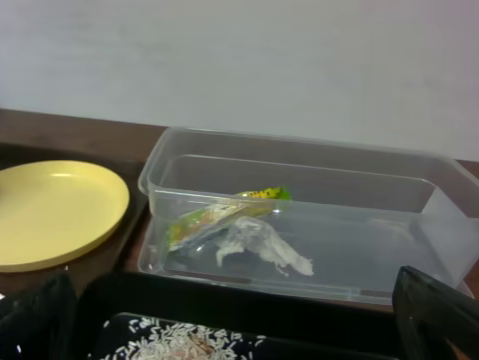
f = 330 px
Query: How far are the pincers' tips from the plate at pixel (29, 216)?
Options: 1627 millimeters | 743 millimeters | 340 millimeters | 3559 millimeters
Result: 340 millimeters
